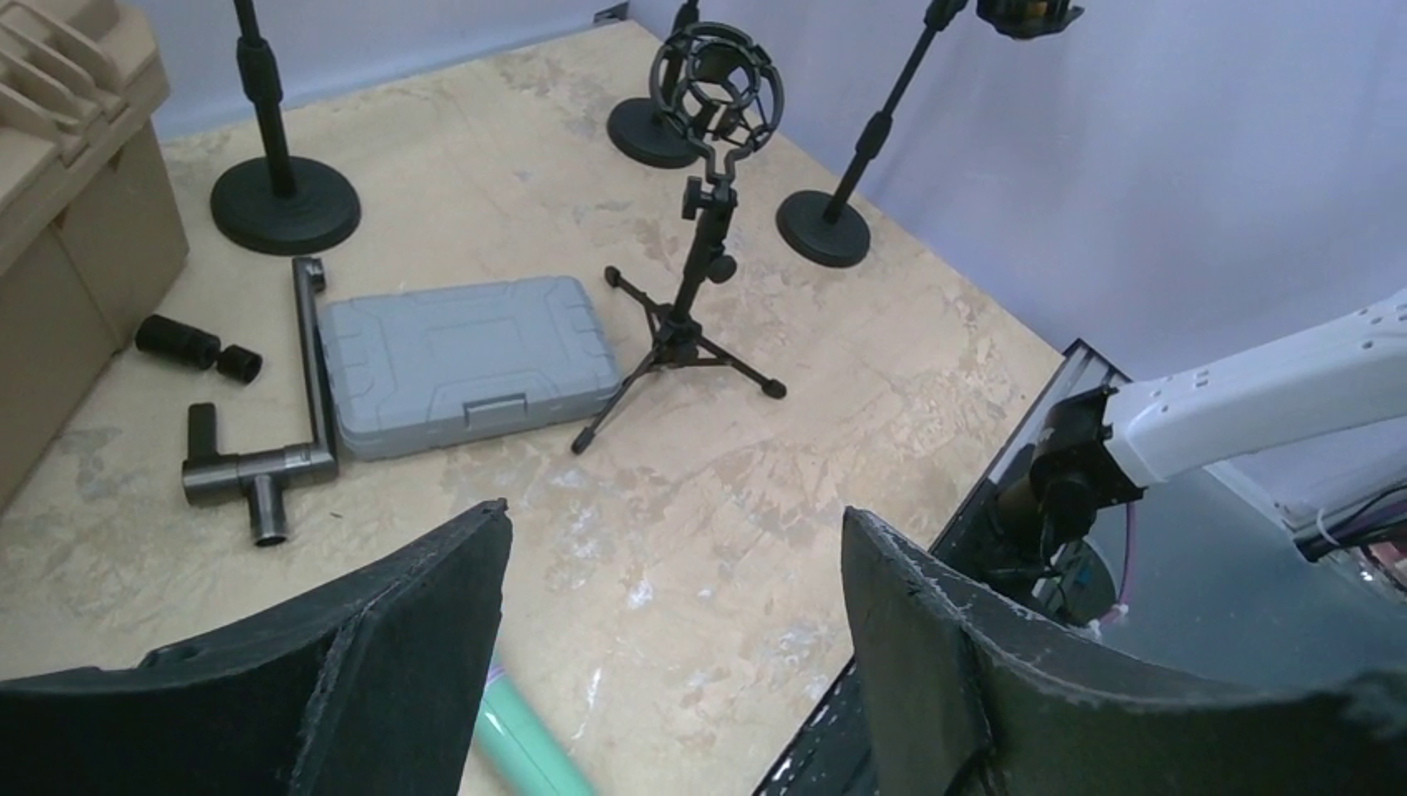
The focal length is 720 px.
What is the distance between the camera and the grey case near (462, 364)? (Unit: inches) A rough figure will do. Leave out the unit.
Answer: 20
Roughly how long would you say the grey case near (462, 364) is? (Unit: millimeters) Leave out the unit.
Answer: 192
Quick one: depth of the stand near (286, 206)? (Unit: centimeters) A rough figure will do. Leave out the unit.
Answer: 58
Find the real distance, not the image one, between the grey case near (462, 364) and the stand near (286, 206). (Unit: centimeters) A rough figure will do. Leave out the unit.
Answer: 23
